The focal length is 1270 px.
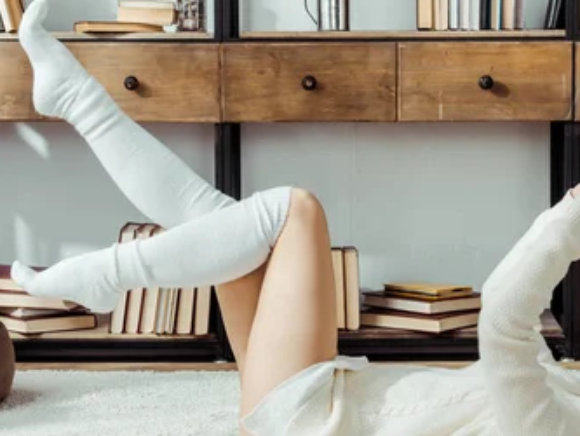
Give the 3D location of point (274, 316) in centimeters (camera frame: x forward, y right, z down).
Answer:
(210, -3, 16)

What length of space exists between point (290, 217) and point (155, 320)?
1418 mm

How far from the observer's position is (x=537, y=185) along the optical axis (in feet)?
12.0

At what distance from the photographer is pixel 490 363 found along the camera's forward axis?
1.91m

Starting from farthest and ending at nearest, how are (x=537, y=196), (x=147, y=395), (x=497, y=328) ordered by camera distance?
(x=537, y=196)
(x=147, y=395)
(x=497, y=328)

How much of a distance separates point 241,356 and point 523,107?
1.33 meters

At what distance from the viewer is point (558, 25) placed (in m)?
3.33

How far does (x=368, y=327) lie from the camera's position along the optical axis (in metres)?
3.43

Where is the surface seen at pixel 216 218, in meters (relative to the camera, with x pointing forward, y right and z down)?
(2.10, -0.12, 0.00)

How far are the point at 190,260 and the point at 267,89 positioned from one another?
1.28 metres

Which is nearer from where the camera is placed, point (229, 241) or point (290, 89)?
point (229, 241)

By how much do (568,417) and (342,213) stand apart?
1.80 metres

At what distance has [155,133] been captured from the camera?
3741 millimetres

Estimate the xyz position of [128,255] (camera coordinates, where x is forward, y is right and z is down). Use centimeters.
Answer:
(207, -26, 6)

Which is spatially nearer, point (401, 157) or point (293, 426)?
point (293, 426)

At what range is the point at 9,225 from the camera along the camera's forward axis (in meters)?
3.81

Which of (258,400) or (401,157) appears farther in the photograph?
(401,157)

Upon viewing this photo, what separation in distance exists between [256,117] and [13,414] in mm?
979

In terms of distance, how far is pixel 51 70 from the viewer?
2.26 meters

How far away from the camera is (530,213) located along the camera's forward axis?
3.68 metres

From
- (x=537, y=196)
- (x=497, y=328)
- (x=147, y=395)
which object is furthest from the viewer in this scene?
(x=537, y=196)

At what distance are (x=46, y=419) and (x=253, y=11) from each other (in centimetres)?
143

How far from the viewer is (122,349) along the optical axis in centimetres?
353
